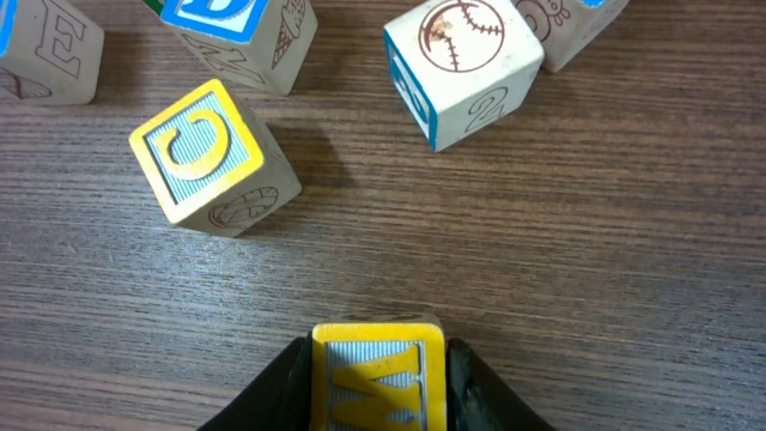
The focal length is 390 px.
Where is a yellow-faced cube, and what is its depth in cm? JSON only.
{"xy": [378, 363], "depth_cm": 8.2}
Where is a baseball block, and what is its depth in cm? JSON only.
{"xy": [217, 168], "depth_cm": 9.8}
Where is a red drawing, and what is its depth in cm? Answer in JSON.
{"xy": [461, 36], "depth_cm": 9.7}
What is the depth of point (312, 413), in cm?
8.3
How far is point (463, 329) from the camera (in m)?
0.113
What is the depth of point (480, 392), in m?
0.066
